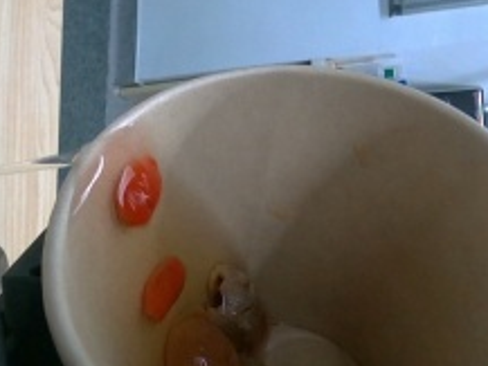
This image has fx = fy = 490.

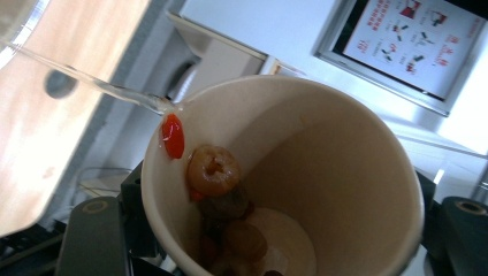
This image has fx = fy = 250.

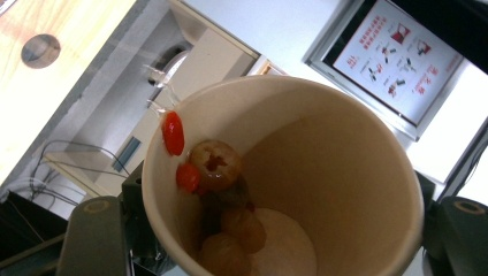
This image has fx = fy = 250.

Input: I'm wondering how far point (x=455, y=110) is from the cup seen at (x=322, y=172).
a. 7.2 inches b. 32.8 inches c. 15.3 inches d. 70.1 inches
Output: d.
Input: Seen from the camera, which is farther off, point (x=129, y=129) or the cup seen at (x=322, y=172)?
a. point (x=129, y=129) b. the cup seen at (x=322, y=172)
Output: a.
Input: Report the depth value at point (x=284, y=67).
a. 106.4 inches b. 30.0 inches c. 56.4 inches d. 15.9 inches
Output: c.
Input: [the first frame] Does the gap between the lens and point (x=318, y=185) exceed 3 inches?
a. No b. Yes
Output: b.
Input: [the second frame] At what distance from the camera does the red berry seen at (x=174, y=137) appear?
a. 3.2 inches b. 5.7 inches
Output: a.
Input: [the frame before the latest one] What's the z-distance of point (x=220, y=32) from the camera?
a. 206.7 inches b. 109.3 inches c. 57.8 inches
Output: c.
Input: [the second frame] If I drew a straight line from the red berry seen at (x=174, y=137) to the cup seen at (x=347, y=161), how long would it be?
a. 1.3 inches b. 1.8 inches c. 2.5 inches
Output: c.
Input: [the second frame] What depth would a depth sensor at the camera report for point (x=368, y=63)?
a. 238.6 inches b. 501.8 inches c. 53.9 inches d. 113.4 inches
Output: c.
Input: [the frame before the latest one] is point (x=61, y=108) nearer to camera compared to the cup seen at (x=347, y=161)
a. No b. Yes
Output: a.
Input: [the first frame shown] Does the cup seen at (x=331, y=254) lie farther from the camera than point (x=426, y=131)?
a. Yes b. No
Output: a.
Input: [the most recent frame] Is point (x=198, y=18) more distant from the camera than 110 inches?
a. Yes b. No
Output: b.
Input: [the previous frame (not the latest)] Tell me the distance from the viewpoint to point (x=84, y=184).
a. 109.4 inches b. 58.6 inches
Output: b.
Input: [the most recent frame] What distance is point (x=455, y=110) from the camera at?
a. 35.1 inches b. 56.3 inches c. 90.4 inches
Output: b.
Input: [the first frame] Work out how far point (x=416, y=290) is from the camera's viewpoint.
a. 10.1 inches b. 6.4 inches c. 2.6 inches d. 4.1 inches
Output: d.
